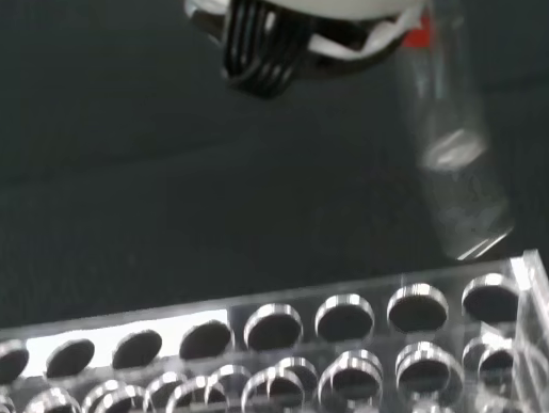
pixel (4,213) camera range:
41.0cm
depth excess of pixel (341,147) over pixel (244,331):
8.8cm
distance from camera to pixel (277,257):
33.8cm
